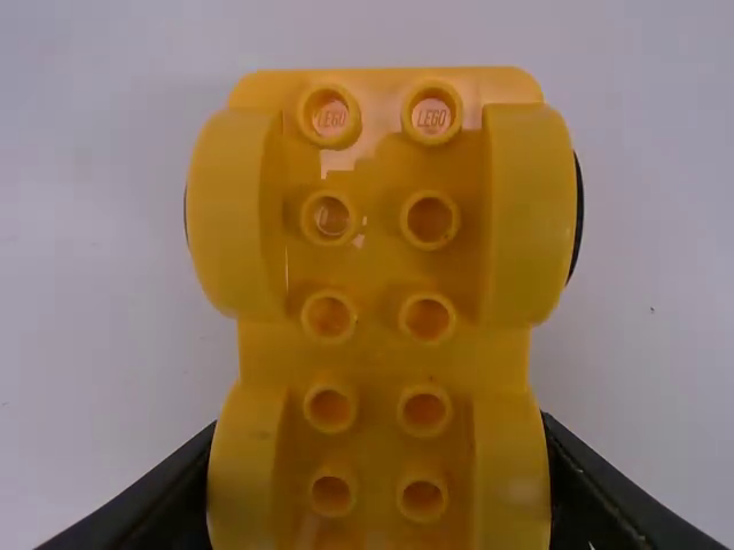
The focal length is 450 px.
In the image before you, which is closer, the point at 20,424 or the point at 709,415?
the point at 709,415

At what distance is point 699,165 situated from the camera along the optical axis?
11.1cm

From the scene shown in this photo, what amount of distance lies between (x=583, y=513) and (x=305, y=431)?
0.157 ft

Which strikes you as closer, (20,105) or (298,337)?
(298,337)

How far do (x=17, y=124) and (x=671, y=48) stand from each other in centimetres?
17.9

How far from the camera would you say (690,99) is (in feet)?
0.357

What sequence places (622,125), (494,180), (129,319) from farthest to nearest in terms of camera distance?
(129,319) > (622,125) > (494,180)

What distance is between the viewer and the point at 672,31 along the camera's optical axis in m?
0.107

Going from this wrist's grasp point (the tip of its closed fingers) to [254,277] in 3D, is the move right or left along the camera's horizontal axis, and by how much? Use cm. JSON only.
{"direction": "left", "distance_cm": 1.9}

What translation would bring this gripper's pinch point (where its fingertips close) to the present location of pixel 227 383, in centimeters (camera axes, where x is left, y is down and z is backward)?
(4.6, -0.3, -4.0)

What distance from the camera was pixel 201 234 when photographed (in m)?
0.067

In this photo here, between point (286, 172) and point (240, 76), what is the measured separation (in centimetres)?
6.3

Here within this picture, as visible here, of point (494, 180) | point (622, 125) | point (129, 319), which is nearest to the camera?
point (494, 180)

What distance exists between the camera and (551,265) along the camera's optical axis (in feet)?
0.216

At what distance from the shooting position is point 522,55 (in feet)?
0.367

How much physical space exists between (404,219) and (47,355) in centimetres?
13.4

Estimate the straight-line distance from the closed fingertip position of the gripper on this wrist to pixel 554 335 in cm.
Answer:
5.8

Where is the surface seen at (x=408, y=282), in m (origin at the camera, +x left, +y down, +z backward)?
(-0.005, 0.001, -0.076)

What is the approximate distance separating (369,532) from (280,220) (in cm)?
5.9

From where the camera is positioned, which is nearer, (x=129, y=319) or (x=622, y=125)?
(x=622, y=125)

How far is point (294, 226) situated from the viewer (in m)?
0.075

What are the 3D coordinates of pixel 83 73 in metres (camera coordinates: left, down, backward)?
(0.084, -0.059, -0.126)

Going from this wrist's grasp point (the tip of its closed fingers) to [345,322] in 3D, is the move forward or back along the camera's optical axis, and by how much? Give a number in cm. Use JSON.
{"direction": "back", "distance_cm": 1.8}

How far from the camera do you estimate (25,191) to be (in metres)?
0.134

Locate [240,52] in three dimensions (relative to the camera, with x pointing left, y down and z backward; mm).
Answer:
(37, -61, -120)

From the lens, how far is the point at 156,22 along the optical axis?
12.2 centimetres

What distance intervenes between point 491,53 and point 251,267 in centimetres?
8.6
